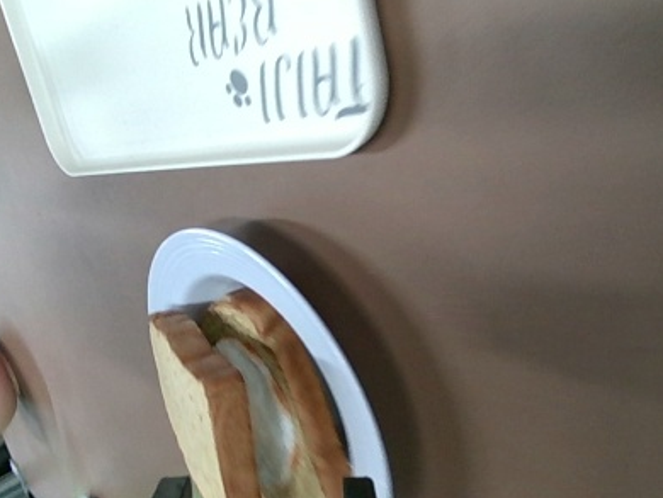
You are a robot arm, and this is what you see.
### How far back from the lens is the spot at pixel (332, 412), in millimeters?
349 millimeters

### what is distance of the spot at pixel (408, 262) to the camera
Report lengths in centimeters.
29.7 centimeters

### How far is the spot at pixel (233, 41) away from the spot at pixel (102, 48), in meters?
0.149 meters

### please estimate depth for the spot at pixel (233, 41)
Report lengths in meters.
0.331 meters

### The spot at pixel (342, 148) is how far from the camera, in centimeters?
28.7 centimeters

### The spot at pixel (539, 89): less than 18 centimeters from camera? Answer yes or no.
no

